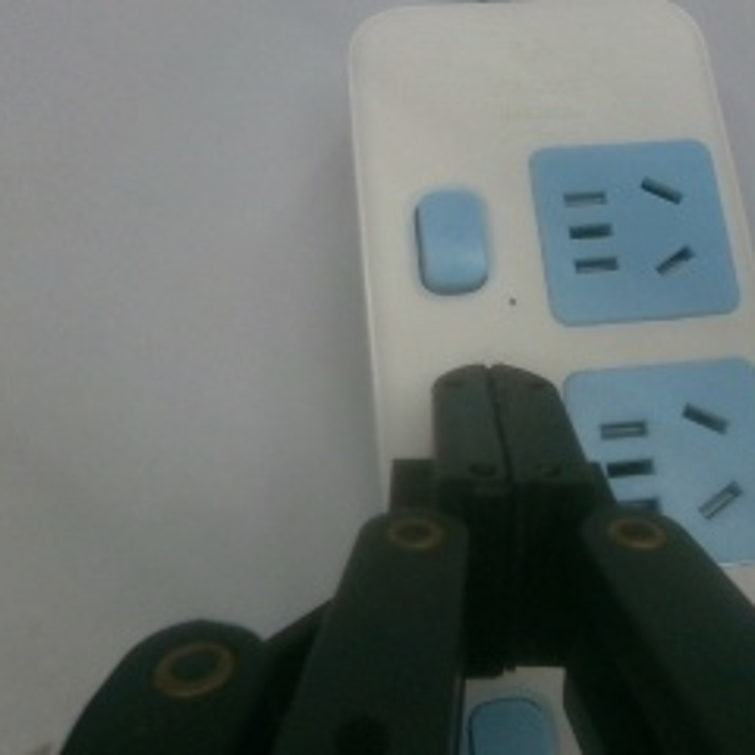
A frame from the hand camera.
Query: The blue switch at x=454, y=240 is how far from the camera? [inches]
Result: The depth is 4.7 in.
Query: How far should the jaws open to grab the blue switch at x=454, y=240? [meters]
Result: It measures about 0.012 m.
